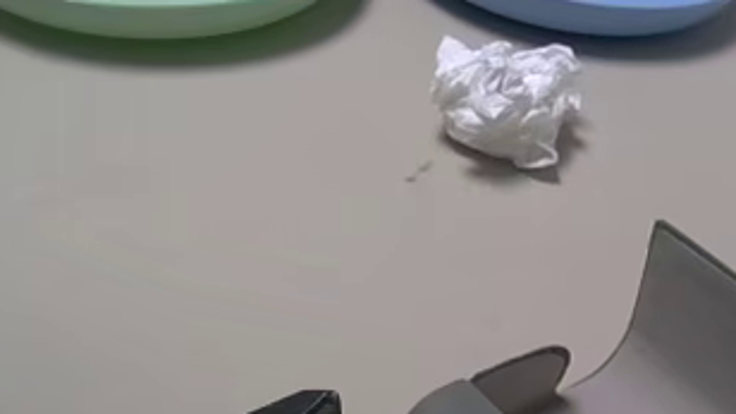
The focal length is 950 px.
**I'm about to grab the white tissue wad located at (503, 99). How wide is it (cm)?**
5.2

